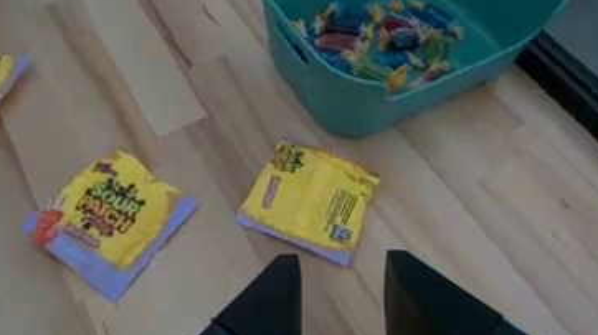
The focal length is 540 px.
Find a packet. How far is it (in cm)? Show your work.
Location: (309, 197)
Edges: (257, 177), (361, 219)
Size in the image = √((361 − 257)² + (219 − 177)²) = 112 px
Real size ≈ 7.6 cm
Depth = focal length × real size / size in the image = 540 × 7.6 / 112 = 36.6 cm
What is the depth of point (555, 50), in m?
0.435
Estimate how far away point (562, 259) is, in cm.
35.6
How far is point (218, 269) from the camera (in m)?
0.341
